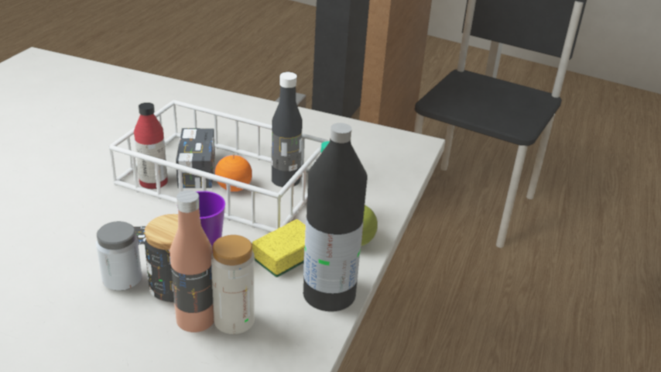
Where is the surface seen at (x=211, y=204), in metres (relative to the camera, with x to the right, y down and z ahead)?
(-0.204, 0.032, 1.217)

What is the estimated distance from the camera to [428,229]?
2685 mm

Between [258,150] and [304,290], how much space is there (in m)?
0.436

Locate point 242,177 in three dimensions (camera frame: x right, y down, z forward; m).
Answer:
(-0.170, -0.016, 1.370)

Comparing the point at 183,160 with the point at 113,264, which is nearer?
the point at 113,264

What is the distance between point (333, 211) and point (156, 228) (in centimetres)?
28.2

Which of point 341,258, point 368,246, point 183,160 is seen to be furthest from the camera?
point 183,160

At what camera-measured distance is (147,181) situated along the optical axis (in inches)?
54.59

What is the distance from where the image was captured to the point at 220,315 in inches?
41.83

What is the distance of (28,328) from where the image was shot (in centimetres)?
107.1

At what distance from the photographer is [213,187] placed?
55.59 inches

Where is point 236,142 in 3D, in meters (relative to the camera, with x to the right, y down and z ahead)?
(-0.200, -0.091, 1.508)

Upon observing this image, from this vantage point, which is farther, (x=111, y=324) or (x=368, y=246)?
(x=368, y=246)

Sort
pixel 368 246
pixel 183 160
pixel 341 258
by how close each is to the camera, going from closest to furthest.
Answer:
pixel 341 258 → pixel 368 246 → pixel 183 160

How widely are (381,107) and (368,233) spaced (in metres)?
1.084

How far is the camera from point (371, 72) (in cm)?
219.8

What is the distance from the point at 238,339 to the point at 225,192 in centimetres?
39.6

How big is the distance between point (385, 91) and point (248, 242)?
4.400 ft

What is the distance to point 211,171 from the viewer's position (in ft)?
4.610

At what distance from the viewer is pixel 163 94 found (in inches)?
68.38

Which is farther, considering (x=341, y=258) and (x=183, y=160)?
(x=183, y=160)

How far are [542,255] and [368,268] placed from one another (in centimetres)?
153.4

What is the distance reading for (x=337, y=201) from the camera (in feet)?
3.343
